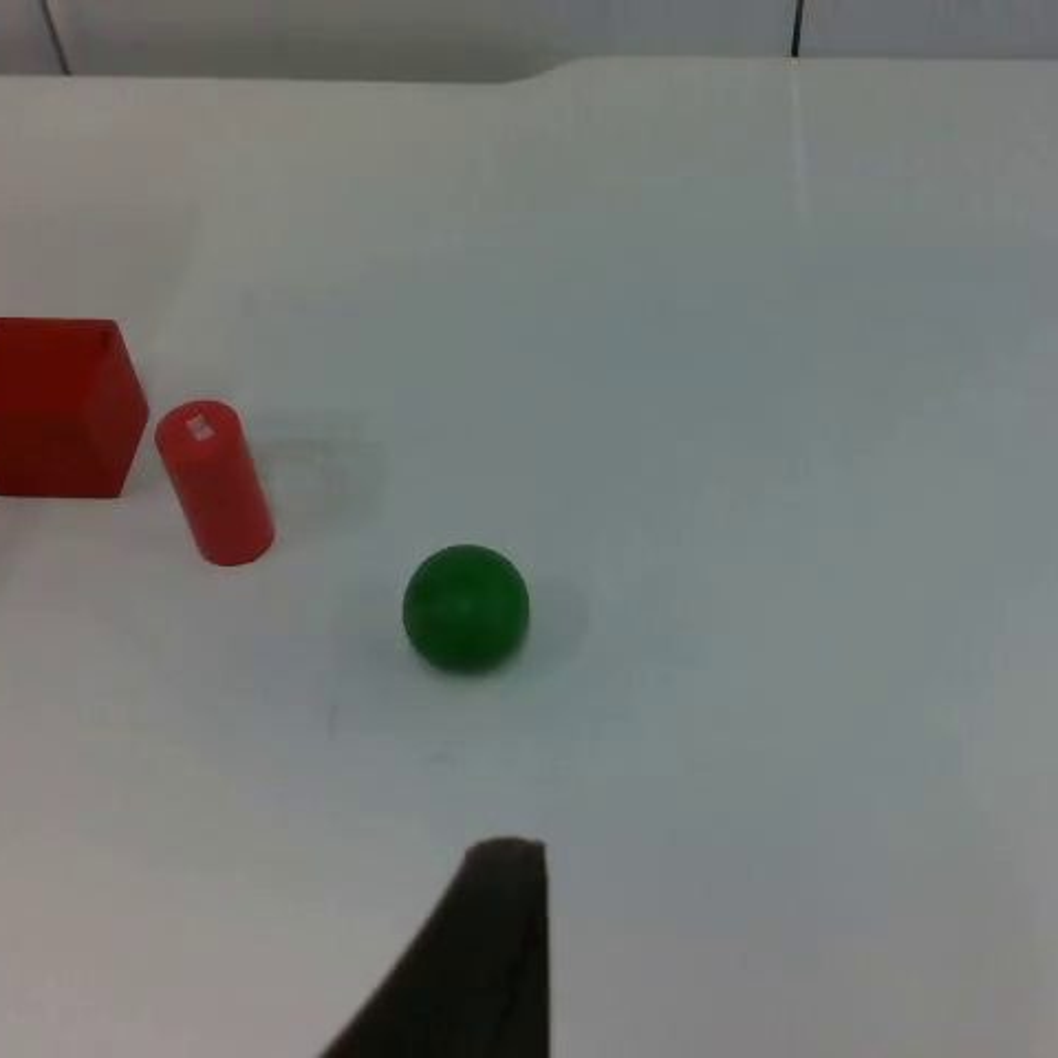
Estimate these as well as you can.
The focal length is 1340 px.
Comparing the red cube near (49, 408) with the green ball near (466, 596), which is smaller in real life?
The green ball.
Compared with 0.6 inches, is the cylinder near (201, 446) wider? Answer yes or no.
Yes.
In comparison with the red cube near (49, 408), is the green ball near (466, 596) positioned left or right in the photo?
Right.
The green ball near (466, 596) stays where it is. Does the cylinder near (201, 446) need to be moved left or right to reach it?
Right.
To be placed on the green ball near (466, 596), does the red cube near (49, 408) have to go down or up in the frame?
Down.
